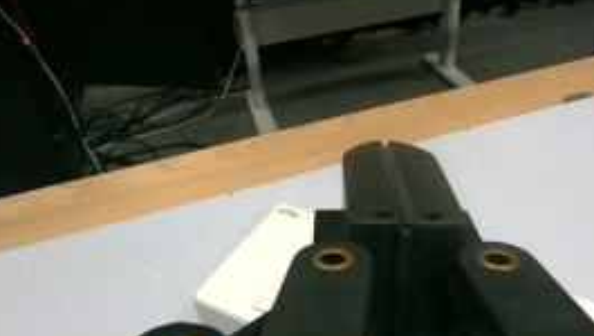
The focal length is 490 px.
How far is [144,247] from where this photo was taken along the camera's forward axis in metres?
0.33

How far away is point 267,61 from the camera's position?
2.18 metres

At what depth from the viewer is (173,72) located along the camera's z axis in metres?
1.95

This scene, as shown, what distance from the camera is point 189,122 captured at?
189.0 centimetres

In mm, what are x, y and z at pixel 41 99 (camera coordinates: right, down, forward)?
(-781, -206, 1610)

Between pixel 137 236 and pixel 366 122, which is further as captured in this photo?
pixel 366 122

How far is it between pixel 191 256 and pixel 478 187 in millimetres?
204

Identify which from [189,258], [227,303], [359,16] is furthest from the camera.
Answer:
[359,16]

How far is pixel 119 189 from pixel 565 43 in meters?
2.21

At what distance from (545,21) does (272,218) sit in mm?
2478

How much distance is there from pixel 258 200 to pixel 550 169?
0.22m

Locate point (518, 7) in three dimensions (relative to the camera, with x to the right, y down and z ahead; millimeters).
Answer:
(1130, -816, 2428)

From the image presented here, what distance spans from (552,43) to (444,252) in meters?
2.37

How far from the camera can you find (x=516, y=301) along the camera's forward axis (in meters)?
0.06

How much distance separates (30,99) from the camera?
4.428 ft

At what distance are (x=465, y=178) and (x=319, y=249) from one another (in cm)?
29.7

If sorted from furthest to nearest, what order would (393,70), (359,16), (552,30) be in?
(552,30) > (393,70) > (359,16)

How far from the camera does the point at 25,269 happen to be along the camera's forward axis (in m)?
0.33

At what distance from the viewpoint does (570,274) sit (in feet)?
0.87

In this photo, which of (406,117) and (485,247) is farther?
(406,117)

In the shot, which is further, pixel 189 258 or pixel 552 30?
pixel 552 30

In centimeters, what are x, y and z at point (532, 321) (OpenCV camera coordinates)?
(3.0, 2.0, 5.8)

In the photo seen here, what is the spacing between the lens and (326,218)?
3.83 inches
